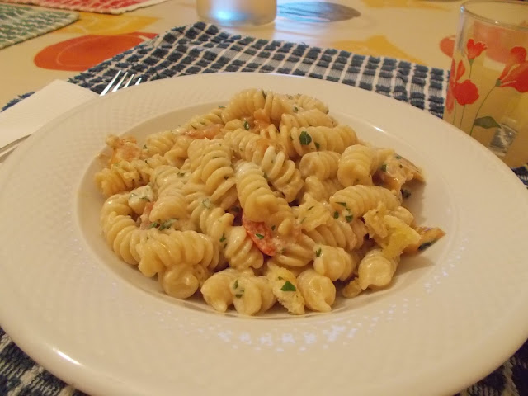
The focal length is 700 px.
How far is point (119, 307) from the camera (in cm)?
27.8
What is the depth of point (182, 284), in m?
0.312
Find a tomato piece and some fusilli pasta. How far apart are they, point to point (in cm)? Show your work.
Tomato piece: pixel (260, 235), depth ≈ 32.6 cm
Fusilli pasta: pixel (260, 205), depth ≈ 32.0 cm
Gap across the image ≈ 1.4 cm
Depth gap = 32.6 - 32.0 = 0.6 cm
Straight-line distance = sqrt(gap across the image^2 + depth gap^2) = sqrt(1.4^2 + 0.6^2) = 1.5 cm
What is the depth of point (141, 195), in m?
0.357
